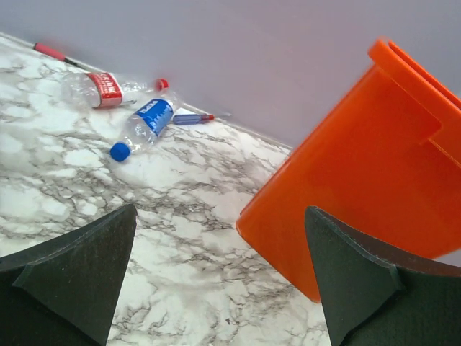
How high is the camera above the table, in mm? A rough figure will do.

roughly 394 millimetres

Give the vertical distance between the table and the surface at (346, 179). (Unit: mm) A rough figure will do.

roughly 234 millimetres

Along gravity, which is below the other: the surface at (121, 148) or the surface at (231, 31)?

the surface at (121, 148)

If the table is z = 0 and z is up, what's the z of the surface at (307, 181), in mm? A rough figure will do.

roughly 188 millimetres

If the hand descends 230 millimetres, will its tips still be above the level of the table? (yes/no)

yes

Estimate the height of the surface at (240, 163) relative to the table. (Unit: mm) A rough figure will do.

roughly 0 millimetres

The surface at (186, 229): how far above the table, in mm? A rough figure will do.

roughly 0 millimetres

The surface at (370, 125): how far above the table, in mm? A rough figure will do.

roughly 308 millimetres

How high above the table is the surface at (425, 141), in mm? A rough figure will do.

roughly 336 millimetres

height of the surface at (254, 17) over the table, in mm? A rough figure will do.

roughly 258 millimetres

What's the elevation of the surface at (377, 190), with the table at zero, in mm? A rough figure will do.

roughly 252 millimetres

